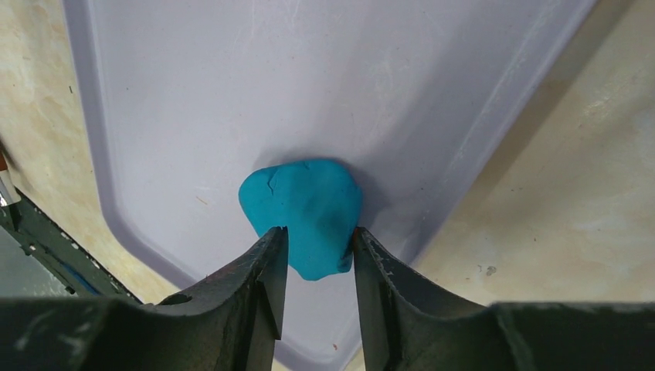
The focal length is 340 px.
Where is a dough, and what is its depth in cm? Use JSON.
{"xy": [301, 195], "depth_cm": 15.0}
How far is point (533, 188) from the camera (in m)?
0.121
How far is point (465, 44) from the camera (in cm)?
11.0
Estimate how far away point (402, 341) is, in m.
0.058
